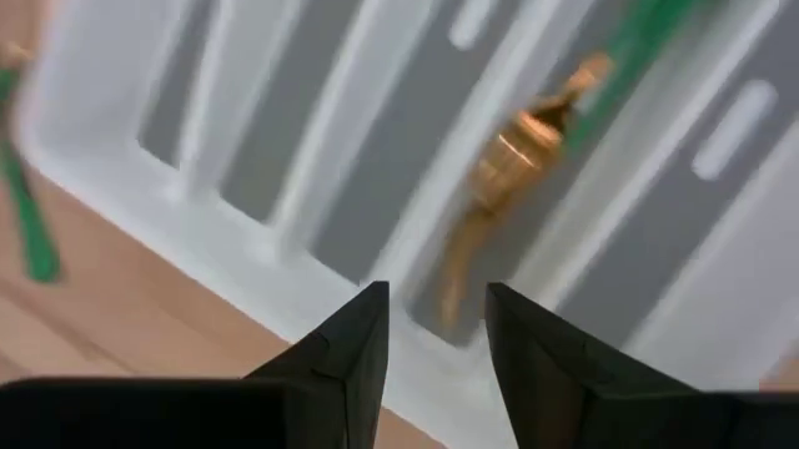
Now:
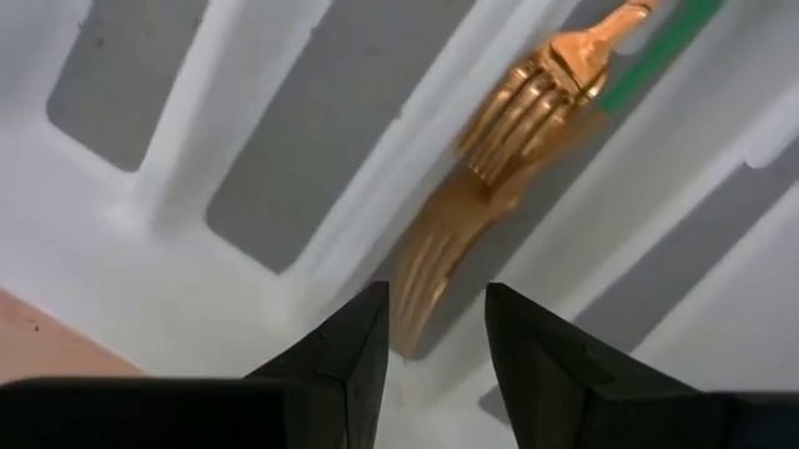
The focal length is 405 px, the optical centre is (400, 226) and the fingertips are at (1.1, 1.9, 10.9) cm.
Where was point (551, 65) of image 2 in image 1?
[523, 130]
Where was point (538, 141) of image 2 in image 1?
[519, 179]
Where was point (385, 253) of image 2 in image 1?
[430, 258]
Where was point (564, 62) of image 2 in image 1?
[532, 127]
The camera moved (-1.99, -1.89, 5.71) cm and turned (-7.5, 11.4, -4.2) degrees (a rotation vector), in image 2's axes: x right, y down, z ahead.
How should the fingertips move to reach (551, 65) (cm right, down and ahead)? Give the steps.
In image 1: (523, 130)
Lens distortion: small
Corrected for the turn = (523, 130) rotated by (7.5, -11.4, 4.2) degrees = (450, 84)
Parallax in x = 450 - 551 = -101 px
Pixels from centre = 450 - 400 = 50 px
Depth = (focal length * move right - pixels from centre * move ahead) / parallax = (405 * (-1.99) - 50 * 5.71) / (-101) = (-805.95 - 285.5) / (-101) = -1091.45 / (-101) = 10.8 cm
Right of the camera = (x - centre x) * depth / focal length = (551 - 400) * 10.8 / 405 = 4.0 cm
Down from the camera = (y - centre y) * depth / focal length = (65 - 226) * 10.8 / 405 = -4.3 cm
Offset = (right, down, depth) - fingertips = (4.0, -4.3, 10.8) - (1.1, 1.9, 10.9) = (2.9, -6.2, -0.1) cm
Would closing now pinch that exact spot? no
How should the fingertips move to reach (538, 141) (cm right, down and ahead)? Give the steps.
In image 1: (519, 179)
Lens distortion: small
Corrected for the turn = (519, 179) rotated by (7.5, -11.4, 4.2) degrees = (442, 133)
Parallax in x = 442 - 538 = -96 px
Pixels from centre = 442 - 400 = 42 px
Depth = (focal length * move right - pixels from centre * move ahead) / parallax = (405 * (-1.99) - 42 * 5.71) / (-96) = (-805.95 - 239.82) / (-96) = -1045.77 / (-96) = 10.9 cm
Right of the camera = (x - centre x) * depth / focal length = (538 - 400) * 10.9 / 405 = 3.7 cm
Down from the camera = (y - centre y) * depth / focal length = (141 - 226) * 10.9 / 405 = -2.3 cm
Offset = (right, down, depth) - fingertips = (3.7, -2.3, 10.9) - (1.1, 1.9, 10.9) = (2.6, -4.2, 0.0) cm
Would closing now pinch that exact spot? no
